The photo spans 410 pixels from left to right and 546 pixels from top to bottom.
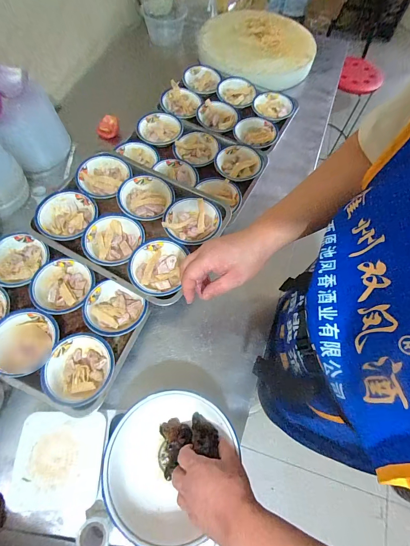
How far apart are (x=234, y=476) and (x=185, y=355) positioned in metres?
0.250

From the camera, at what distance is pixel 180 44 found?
1.080 meters

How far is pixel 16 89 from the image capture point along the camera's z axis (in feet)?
2.124

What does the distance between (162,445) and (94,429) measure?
121mm

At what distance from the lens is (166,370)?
577 mm

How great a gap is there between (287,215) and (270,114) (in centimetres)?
62.4

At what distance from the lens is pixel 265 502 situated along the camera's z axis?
3.449 ft

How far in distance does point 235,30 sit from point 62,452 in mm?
1301

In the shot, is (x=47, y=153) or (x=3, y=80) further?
(x=47, y=153)

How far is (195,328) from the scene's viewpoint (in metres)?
0.618

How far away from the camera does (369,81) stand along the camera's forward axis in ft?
4.926

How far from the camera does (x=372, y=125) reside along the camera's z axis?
332 mm

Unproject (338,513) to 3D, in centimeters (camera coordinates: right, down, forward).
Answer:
(47.4, 85.6, 101.5)

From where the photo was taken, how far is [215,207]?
0.641 m

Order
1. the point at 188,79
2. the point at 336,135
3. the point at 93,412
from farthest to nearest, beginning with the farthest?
the point at 336,135 > the point at 188,79 > the point at 93,412

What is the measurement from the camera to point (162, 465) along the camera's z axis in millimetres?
483

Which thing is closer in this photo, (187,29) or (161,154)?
(161,154)

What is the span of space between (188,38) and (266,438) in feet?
5.279

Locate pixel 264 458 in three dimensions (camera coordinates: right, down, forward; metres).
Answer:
(0.234, 0.736, 1.131)

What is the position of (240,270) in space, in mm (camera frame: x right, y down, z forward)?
(49, -3, 392)

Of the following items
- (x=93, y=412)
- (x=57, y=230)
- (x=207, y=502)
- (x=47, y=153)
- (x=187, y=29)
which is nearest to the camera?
(x=207, y=502)

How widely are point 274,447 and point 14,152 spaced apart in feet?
4.391

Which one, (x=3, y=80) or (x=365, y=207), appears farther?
(x=3, y=80)
